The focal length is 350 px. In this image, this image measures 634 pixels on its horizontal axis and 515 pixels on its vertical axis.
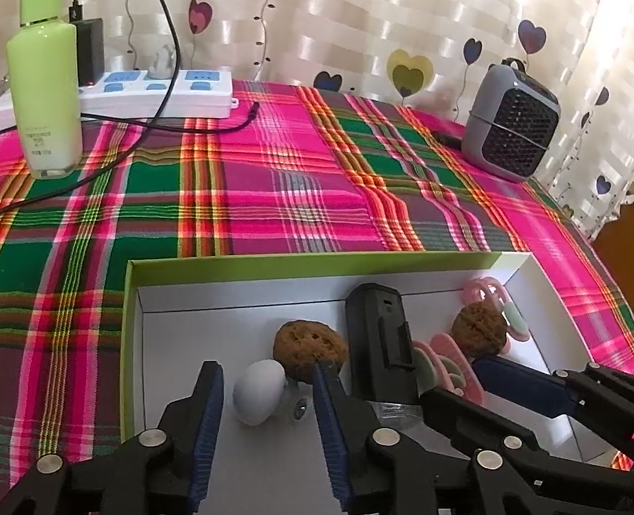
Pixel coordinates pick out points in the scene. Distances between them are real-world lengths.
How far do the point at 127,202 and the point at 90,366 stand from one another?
4.36 inches

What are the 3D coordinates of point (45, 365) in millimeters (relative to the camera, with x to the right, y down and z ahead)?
(-116, 46, 111)

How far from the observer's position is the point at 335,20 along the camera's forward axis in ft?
1.24

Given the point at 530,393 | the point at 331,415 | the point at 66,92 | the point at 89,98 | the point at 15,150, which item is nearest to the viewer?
the point at 331,415

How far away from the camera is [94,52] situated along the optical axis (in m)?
0.23

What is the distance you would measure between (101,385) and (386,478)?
11.5 centimetres

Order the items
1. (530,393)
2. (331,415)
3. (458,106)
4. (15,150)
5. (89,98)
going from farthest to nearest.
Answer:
(458,106), (89,98), (15,150), (530,393), (331,415)

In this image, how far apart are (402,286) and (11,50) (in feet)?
0.89

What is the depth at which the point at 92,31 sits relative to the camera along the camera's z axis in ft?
0.70

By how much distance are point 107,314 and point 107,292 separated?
0.01 metres

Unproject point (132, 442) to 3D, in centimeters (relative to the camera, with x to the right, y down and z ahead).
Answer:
(-4.3, 4.4, 6.5)

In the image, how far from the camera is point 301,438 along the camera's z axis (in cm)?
12.6

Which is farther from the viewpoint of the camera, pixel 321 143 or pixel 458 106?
pixel 458 106

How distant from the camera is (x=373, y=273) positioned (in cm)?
16.9

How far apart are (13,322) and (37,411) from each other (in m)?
0.05

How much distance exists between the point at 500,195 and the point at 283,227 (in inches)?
10.82

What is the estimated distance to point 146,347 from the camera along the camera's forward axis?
0.434ft

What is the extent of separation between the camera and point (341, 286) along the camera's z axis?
6.64 inches

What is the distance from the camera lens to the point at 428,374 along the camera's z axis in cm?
14.8

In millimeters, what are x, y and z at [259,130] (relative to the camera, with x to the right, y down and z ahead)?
(-48, -115, 294)

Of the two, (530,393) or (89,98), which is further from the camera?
(89,98)

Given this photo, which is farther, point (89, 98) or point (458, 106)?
point (458, 106)

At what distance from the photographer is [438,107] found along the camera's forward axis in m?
0.50
